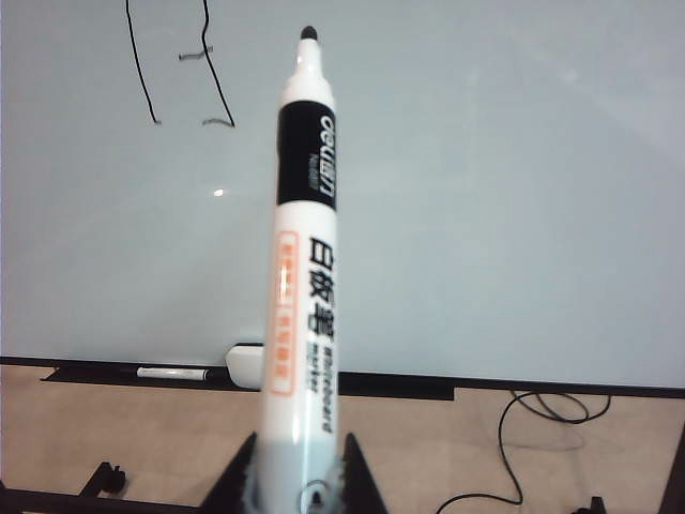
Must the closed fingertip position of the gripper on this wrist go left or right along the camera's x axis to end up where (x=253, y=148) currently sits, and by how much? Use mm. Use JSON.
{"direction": "left", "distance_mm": 94}

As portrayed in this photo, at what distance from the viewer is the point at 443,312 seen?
0.583 metres

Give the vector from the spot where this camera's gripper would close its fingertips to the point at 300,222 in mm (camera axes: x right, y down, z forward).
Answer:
(-1, -44, 4)

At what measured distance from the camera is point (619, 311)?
541mm

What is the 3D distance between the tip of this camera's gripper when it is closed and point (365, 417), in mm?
1463

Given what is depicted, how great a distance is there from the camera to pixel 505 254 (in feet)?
1.747

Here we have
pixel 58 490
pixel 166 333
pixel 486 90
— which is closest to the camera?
pixel 486 90

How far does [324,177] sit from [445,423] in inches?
56.83

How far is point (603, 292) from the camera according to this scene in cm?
53.4

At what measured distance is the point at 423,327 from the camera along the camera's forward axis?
598mm

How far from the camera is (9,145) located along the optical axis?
583 millimetres

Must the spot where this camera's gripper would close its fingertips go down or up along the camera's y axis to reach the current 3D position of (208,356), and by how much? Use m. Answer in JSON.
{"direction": "down", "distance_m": 0.105}

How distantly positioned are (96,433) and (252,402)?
0.498m

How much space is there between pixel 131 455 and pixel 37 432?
39.0cm

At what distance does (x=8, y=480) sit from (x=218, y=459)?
0.640 metres

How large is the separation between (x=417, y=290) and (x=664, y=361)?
0.292 m

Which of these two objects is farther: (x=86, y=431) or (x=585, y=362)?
(x=86, y=431)

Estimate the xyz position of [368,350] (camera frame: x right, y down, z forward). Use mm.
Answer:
(26, 124, 631)

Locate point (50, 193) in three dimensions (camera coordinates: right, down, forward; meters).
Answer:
(-0.368, -0.077, 0.605)

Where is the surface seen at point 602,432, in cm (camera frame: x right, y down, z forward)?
(69.2, 48.3, 133.7)

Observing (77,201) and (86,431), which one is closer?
(77,201)

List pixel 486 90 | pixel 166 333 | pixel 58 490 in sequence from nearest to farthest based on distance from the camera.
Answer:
pixel 486 90 < pixel 166 333 < pixel 58 490

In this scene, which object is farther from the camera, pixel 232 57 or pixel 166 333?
pixel 166 333

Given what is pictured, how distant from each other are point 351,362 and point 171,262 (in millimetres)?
266

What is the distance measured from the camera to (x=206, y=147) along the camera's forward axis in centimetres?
53.6

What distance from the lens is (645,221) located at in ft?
1.600

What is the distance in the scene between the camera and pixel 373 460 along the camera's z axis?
1.343 meters
